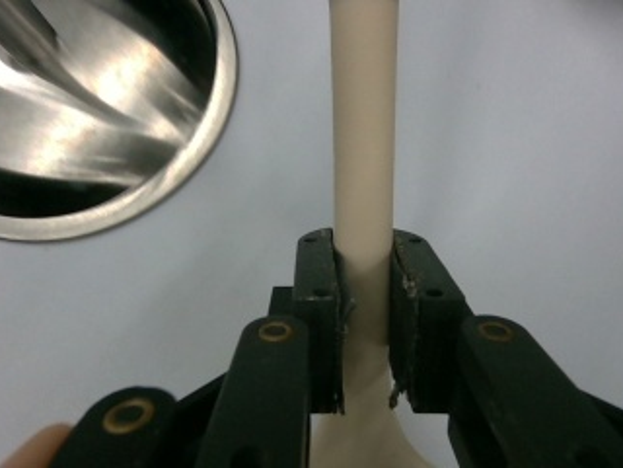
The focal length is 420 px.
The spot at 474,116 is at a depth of 18.0 cm.
